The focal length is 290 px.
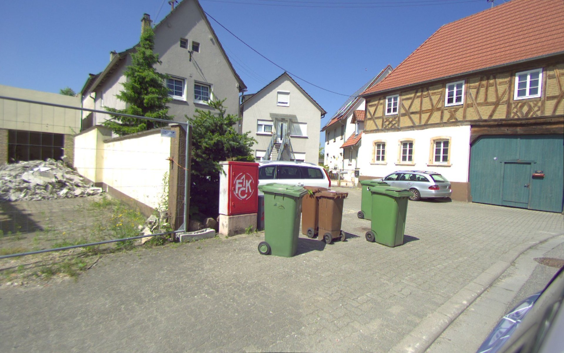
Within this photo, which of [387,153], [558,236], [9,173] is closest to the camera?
[558,236]

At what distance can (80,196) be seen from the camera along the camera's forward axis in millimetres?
9290

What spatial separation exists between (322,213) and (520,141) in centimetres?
1317

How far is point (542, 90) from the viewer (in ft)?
41.5

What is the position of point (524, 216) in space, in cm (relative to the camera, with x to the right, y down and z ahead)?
(875, 147, 1037)

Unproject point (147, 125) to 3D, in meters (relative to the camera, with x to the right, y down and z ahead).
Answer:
(-4.86, -1.70, 10.84)

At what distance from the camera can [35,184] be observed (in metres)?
8.73

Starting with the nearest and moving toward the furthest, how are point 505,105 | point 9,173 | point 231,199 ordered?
point 231,199 → point 9,173 → point 505,105

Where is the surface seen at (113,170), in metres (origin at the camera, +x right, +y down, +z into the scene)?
(-5.46, -0.09, 9.68)

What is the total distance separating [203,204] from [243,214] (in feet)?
4.47

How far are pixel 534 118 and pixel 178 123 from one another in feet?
50.0

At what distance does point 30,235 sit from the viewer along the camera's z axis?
16.2 ft

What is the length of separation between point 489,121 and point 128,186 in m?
16.0

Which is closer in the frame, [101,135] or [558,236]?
[558,236]

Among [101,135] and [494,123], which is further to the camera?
[494,123]

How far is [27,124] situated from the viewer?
16484 millimetres

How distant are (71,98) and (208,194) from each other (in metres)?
16.5

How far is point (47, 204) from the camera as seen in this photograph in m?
7.86

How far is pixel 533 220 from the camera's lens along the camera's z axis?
959 centimetres

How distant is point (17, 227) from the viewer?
17.3 ft

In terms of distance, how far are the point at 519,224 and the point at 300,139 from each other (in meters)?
19.8

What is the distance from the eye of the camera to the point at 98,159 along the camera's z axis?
36.8 feet
